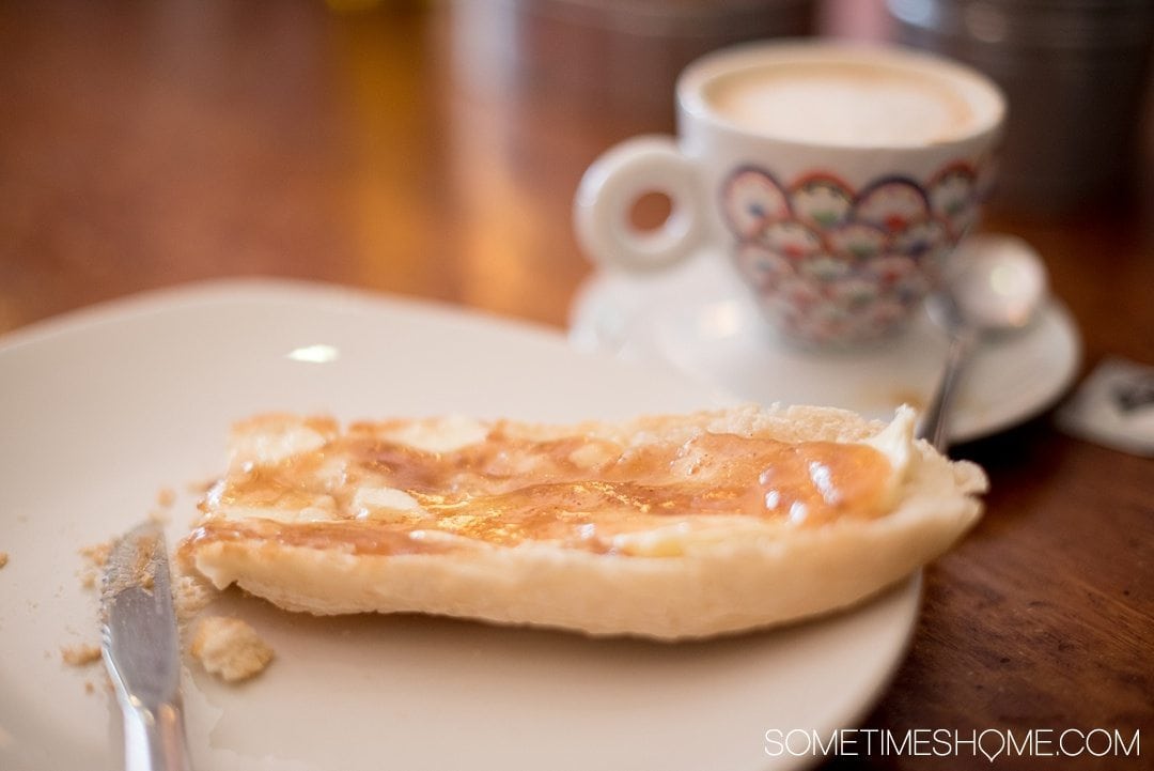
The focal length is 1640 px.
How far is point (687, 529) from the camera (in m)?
0.289
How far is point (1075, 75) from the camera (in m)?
0.495
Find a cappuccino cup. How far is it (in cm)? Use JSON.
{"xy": [809, 180], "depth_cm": 39.5}
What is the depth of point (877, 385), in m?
0.410
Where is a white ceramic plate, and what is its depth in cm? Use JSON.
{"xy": [784, 374], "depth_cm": 41.8}
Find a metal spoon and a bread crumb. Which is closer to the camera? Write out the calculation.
Metal spoon: at (980, 310), depth: about 43.9 cm
Bread crumb: at (230, 649), depth: about 29.3 cm
Depths: 29.3 < 43.9
Closer: bread crumb
